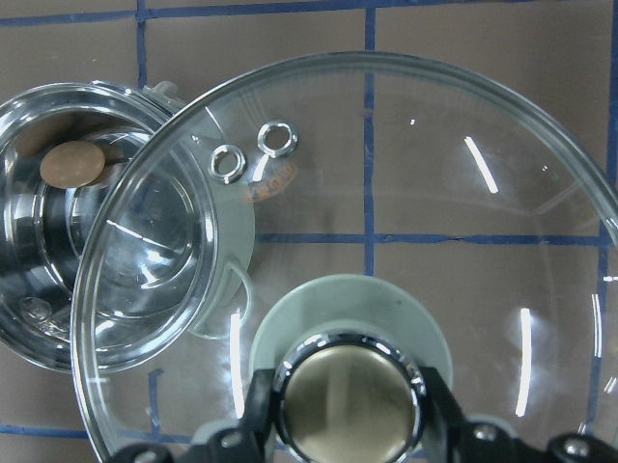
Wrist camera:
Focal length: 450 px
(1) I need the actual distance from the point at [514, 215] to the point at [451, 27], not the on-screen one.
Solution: 199 millimetres
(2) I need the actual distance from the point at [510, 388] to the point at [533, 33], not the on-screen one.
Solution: 361 millimetres
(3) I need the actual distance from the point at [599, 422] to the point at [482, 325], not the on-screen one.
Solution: 161 millimetres
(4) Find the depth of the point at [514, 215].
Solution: 453 millimetres
